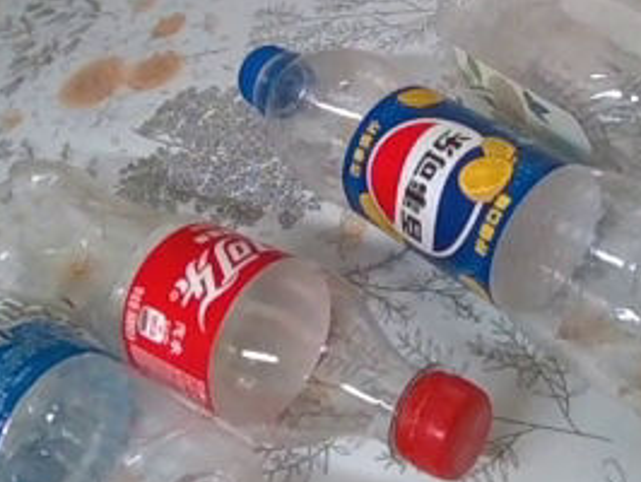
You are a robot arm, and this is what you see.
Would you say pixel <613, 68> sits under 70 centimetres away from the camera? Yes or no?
Yes
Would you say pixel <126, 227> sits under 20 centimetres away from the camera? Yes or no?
No
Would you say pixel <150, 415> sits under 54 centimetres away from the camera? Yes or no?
Yes
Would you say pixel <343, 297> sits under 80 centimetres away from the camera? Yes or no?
Yes
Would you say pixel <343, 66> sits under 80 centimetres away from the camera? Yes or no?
Yes
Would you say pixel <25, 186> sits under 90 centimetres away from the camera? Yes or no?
Yes
